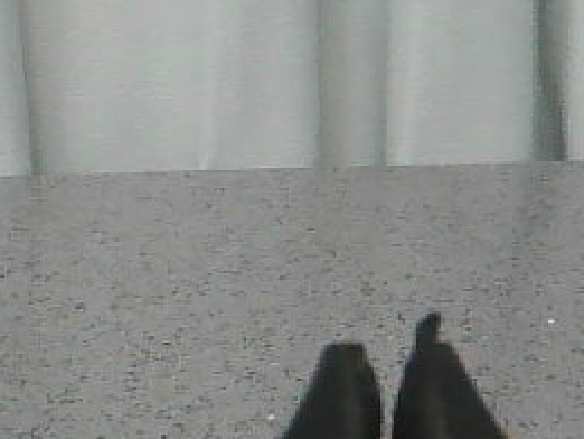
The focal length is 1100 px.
**Give me the range from the camera to the surface at (x=86, y=39).
[A] 24.4 cm
[B] 38.8 cm
[C] 61.9 cm**
C

**depth from camera for the surface at (x=285, y=352)
[A] 12.2 cm
[B] 44.1 cm
[C] 28.8 cm
[D] 18.7 cm**
B

**what's the real distance the surface at (x=368, y=7) to the surface at (x=240, y=251)
[A] 7.9 cm
[B] 27.8 cm
[C] 18.3 cm
[D] 12.0 cm**
C

**Is it the case that the surface at (x=130, y=278) lies farther from the camera than the surface at (x=408, y=36)?
[A] No
[B] Yes**
A

**depth of the surface at (x=450, y=173)
[A] 40.1 cm
[B] 25.5 cm
[C] 63.3 cm**
C

**Which sits in front relative to the camera, the surface at (x=240, y=251) or the surface at (x=368, y=7)?
[A] the surface at (x=368, y=7)
[B] the surface at (x=240, y=251)**
B

